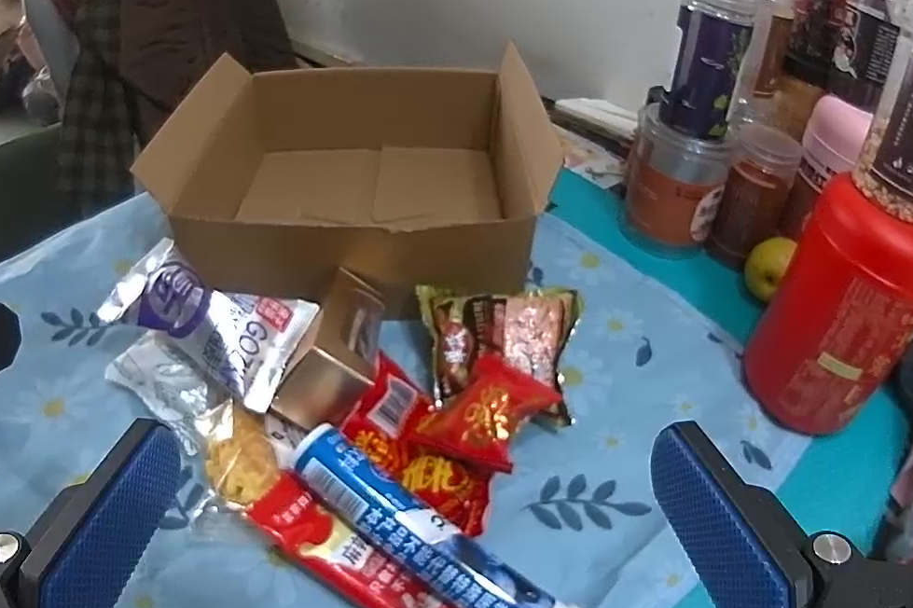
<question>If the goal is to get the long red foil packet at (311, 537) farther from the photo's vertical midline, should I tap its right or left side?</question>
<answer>right</answer>
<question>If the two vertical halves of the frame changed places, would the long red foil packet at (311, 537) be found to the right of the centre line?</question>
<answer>yes</answer>
